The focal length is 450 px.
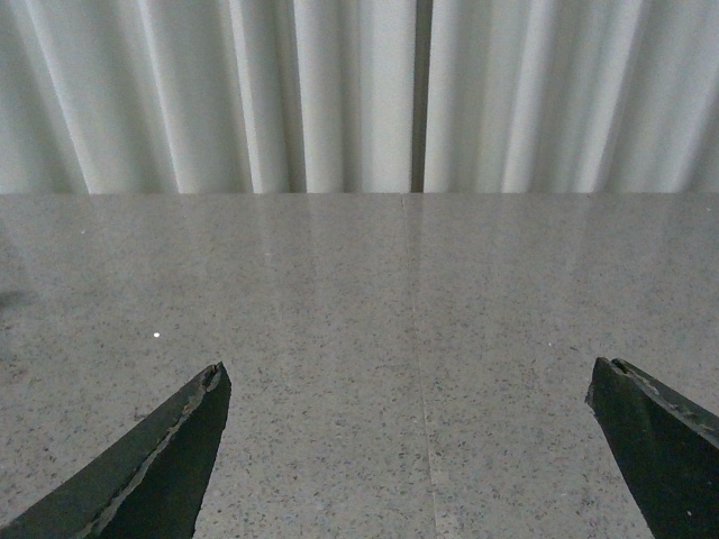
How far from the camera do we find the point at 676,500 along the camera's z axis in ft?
0.25

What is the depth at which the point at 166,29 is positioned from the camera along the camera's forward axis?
56.7 centimetres

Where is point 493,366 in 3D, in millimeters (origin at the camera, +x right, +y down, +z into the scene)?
(101, 69, 337)

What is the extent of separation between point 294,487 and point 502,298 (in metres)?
0.26

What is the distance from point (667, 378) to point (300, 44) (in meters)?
0.54

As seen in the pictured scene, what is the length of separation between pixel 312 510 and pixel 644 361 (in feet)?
0.89

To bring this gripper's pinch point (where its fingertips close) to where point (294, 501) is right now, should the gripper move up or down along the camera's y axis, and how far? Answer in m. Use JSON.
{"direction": "down", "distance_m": 0.103}

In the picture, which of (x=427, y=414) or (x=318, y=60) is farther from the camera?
(x=318, y=60)

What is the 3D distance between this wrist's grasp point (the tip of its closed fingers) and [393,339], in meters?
0.27

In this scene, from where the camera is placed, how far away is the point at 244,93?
0.61 meters

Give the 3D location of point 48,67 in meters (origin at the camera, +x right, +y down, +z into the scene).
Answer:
(-0.413, -0.275, 0.588)

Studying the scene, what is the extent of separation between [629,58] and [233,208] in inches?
21.89

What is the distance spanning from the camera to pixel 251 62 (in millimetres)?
586

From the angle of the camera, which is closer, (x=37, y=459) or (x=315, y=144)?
(x=37, y=459)

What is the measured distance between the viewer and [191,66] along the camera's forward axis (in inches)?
23.74

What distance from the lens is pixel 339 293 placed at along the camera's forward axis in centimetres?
42.7

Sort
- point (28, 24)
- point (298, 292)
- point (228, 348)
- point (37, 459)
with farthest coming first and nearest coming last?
1. point (28, 24)
2. point (298, 292)
3. point (228, 348)
4. point (37, 459)

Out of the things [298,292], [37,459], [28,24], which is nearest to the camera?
[37,459]

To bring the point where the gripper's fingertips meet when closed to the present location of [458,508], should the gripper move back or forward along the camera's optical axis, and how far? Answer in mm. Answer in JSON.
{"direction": "forward", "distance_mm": 142}

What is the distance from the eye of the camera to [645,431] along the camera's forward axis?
83 millimetres

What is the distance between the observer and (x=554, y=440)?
278 millimetres

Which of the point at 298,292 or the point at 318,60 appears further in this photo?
the point at 318,60

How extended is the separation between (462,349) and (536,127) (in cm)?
41.0

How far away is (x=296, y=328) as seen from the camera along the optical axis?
38.0 centimetres

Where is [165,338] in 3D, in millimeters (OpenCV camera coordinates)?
(-161, 53, 369)

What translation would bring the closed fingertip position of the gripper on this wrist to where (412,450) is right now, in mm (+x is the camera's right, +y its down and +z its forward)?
(25, 86, 173)

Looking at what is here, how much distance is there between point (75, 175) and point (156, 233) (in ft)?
0.87
